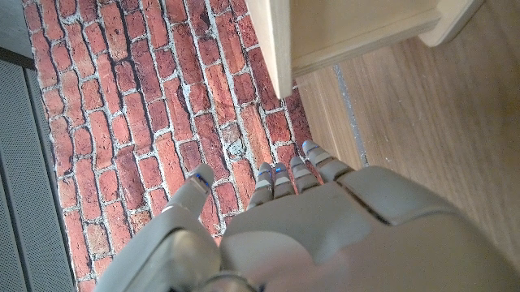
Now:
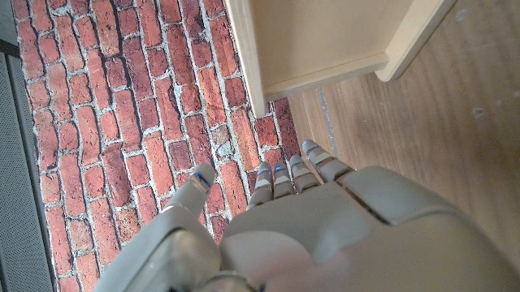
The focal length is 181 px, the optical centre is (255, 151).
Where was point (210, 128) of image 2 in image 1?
[220, 126]
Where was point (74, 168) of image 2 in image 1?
[89, 172]
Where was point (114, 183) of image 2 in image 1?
[127, 186]
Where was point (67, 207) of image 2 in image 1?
[83, 211]
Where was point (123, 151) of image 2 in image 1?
[135, 153]
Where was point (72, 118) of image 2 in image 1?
[85, 124]
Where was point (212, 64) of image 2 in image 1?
[220, 61]
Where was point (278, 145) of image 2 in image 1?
[291, 141]
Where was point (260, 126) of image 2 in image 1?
[271, 121]
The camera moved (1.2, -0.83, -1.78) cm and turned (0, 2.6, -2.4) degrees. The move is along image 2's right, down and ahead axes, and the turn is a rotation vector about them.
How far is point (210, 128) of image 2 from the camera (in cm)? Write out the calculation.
In image 1: (220, 126)
Lens distortion: small
Corrected for the turn = (220, 126) rotated by (0, -2.6, 2.4) degrees = (212, 124)
Parallax in y = 124 - 128 = -4 px, too small to triangulate
Estimated depth ≈ 56.0 cm
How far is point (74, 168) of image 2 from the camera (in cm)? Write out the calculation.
In image 1: (89, 172)
Lens distortion: small
Corrected for the turn = (89, 172) rotated by (0, -2.6, 2.4) degrees = (72, 165)
Parallax in y = 165 - 168 = -3 px, too small to triangulate
Estimated depth ≈ 56.1 cm
